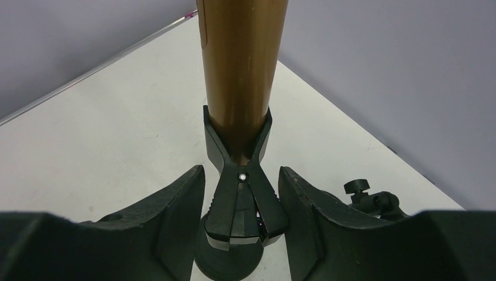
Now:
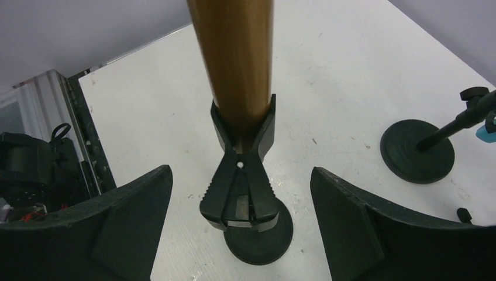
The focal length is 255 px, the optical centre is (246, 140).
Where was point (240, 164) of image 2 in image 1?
moved
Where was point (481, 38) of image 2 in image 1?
[354, 94]
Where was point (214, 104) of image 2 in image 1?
moved
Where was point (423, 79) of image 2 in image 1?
[314, 139]
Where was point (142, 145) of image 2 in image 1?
out of view
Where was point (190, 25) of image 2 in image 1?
[38, 103]
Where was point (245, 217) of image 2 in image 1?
moved
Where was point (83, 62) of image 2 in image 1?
out of view
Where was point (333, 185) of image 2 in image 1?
on the gripper
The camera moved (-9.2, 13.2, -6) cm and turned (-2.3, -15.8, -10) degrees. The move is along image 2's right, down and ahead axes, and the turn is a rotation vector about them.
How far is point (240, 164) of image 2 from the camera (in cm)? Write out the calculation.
Same point in image 1: it moved, so can't triangulate
Depth by eye ≈ 13.9 cm
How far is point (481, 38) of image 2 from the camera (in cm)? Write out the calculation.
Same point in image 1: (354, 94)
Lens distortion: small
With the camera's turn undone = (354, 94) rotated by (2.3, 15.8, 10) degrees = (461, 104)
Shift in y = 104 - 38 = 66 px
Pixels from centre = 104 - 140 = -36 px
Depth = (focal length * move down - pixels from centre * move ahead) / shift = (255 * 13.2 - (-36) * (-6)) / 66 = (3366 - 216) / 66 = 3150 / 66 = 47.7 cm
